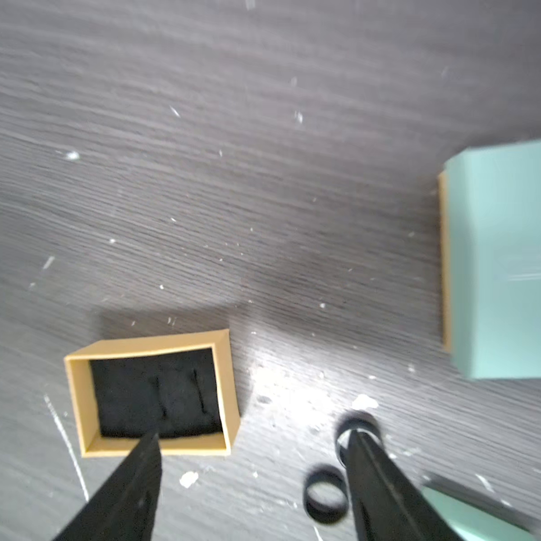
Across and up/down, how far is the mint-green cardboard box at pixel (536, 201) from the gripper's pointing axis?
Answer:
Right: 0.093 meters, up: 0.062 meters.
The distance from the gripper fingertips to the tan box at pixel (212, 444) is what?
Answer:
0.056 meters.
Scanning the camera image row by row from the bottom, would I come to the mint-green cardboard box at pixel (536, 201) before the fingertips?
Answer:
No.
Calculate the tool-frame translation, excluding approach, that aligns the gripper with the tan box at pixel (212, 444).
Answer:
Left: 0.025 meters, down: 0.041 meters.
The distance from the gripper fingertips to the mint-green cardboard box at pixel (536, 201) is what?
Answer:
0.119 meters.
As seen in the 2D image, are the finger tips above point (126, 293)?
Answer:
No.
